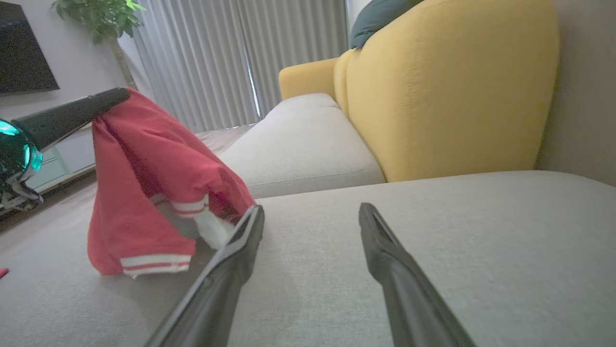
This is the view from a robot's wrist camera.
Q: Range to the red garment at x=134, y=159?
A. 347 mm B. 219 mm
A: B
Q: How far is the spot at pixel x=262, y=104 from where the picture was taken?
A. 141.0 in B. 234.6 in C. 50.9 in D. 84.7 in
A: A
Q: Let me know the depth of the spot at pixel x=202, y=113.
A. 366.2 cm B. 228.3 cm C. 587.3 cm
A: A
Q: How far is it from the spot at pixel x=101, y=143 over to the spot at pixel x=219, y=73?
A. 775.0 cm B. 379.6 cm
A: B
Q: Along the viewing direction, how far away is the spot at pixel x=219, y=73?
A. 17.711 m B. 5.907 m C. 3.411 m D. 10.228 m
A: C
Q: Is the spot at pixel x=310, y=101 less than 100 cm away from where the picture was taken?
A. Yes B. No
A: B
